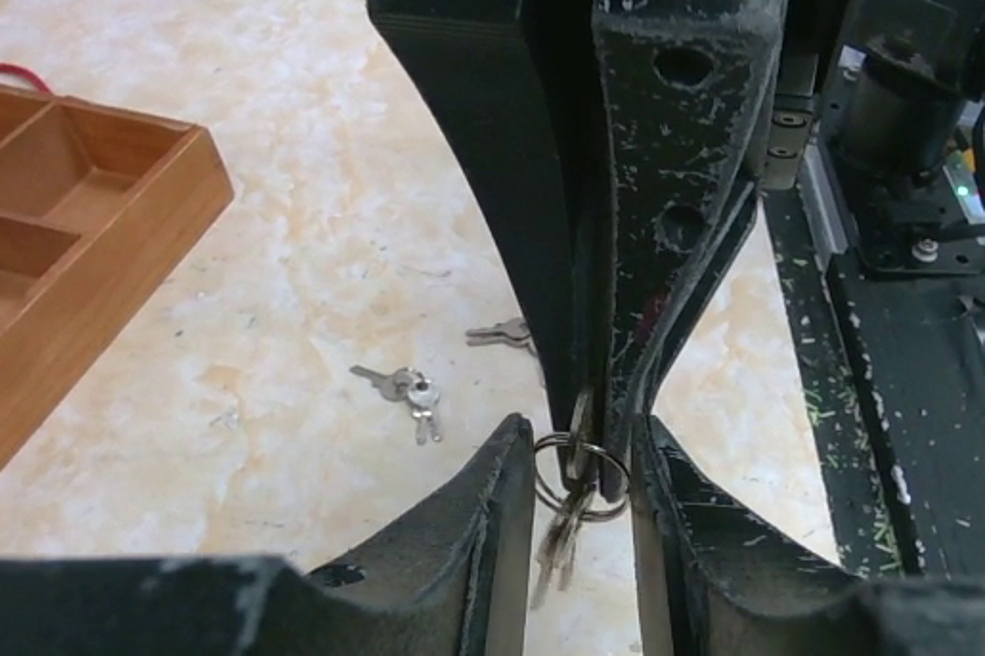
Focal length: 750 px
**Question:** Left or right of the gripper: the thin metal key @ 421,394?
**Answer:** left

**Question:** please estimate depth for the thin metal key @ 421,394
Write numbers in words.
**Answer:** thirty-four centimetres

